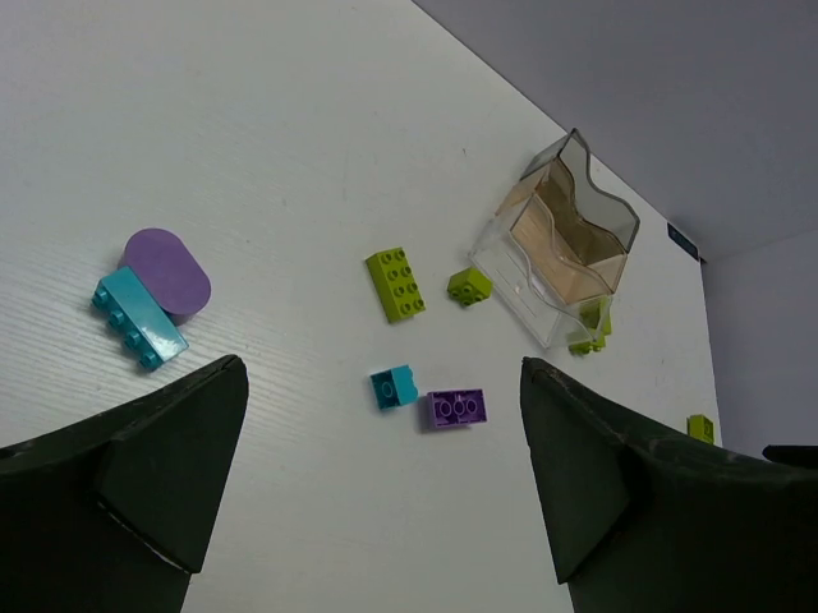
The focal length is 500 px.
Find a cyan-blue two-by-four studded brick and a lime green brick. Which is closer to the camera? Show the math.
Cyan-blue two-by-four studded brick: at (148, 332), depth ≈ 31.1 cm
Lime green brick: at (390, 271), depth ≈ 45.1 cm
Comparison: 31.1 < 45.1
Answer: cyan-blue two-by-four studded brick
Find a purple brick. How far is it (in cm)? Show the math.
Location: (458, 408)
Edge pixels: (454, 392), (458, 424)
Span in the image = √((458 − 454)² + (424 − 392)²) = 32 px
Actual span ≈ 3.0 cm
Depth = focal length × actual span ÷ span in the image = 500 × 3.0 ÷ 32 = 46.9 cm
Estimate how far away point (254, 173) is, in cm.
42.0
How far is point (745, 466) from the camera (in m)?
0.07
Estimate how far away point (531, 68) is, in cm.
67.2
